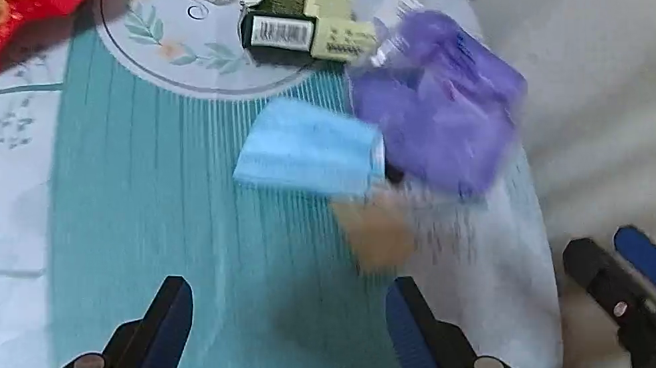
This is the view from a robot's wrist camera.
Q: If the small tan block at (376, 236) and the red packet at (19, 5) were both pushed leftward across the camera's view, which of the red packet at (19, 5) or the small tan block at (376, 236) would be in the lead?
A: the red packet
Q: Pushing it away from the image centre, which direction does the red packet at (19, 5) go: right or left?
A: left
